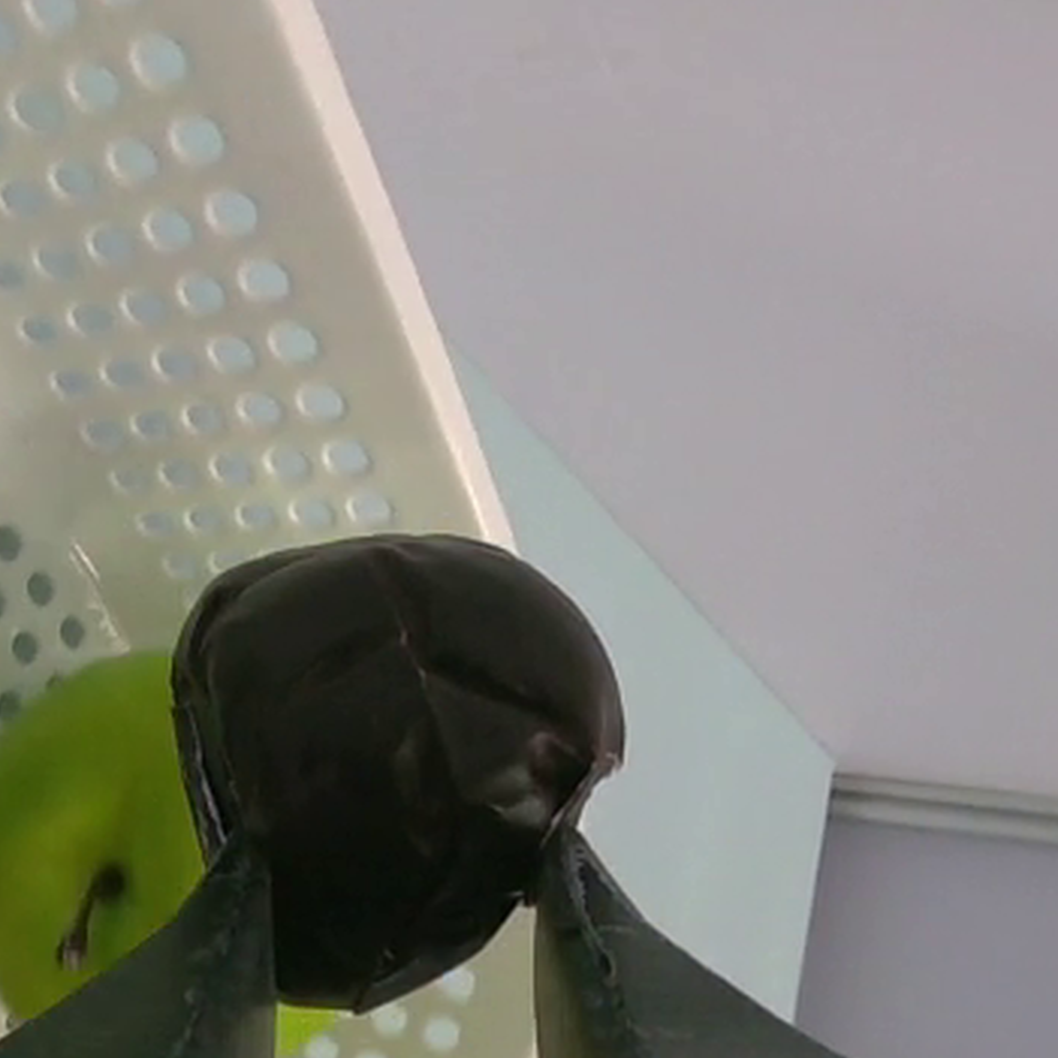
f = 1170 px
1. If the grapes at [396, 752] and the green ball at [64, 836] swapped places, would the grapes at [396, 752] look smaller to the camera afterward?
Yes
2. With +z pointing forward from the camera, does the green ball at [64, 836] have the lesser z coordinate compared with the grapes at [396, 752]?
No
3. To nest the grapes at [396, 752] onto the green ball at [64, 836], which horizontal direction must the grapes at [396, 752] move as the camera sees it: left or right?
Left
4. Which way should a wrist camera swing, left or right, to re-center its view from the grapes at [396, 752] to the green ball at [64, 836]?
Left
